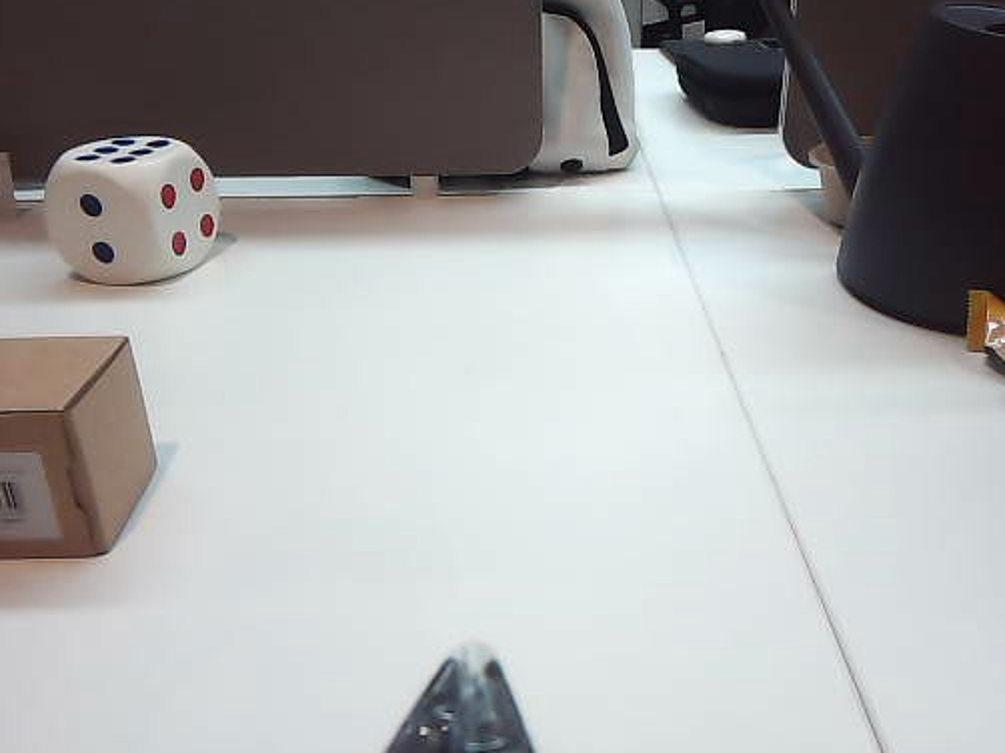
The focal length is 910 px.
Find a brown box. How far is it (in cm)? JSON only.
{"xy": [31, 459], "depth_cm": 34.5}
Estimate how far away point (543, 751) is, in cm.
27.8
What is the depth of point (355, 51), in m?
0.712
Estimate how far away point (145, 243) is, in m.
0.595
